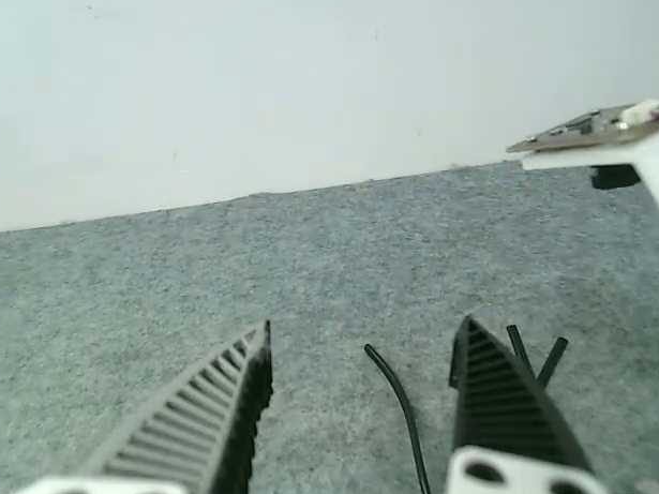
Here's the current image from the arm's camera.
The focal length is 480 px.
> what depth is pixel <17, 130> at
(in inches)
16.4 inches
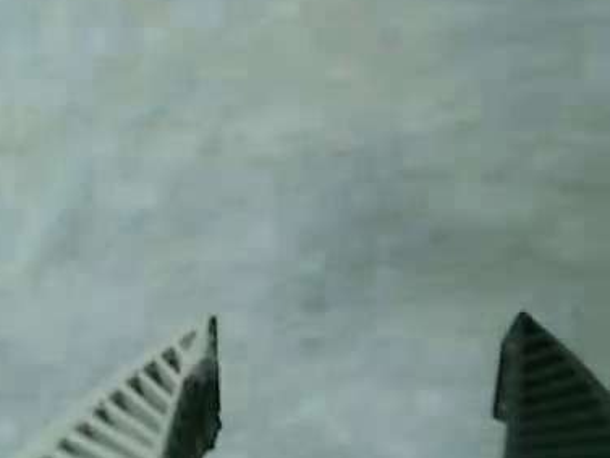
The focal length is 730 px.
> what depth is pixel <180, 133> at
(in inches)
8.2 inches
